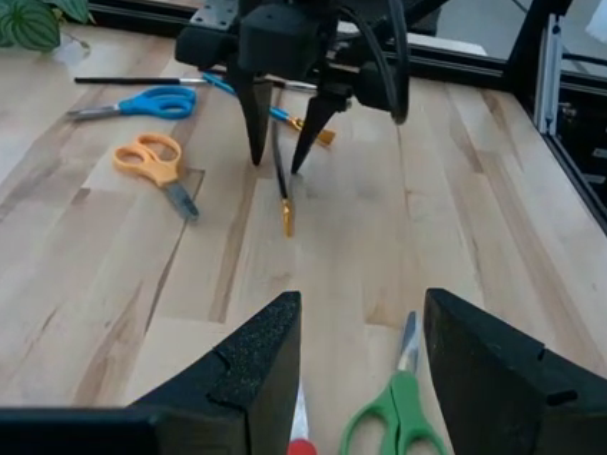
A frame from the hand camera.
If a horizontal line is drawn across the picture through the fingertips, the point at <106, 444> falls below it.
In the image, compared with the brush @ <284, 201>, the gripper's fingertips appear lower.
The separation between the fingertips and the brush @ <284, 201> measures 0.274 m.
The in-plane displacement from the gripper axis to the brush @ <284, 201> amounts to 0.042 m left and 0.053 m down.
